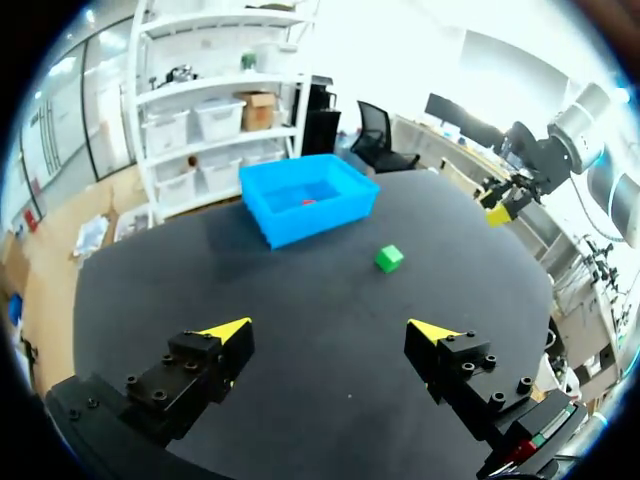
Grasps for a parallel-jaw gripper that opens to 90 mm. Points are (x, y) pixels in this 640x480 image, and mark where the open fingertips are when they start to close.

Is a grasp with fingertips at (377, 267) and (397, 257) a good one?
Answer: Yes

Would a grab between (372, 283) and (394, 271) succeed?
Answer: No

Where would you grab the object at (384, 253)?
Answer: [[372, 249], [395, 279]]

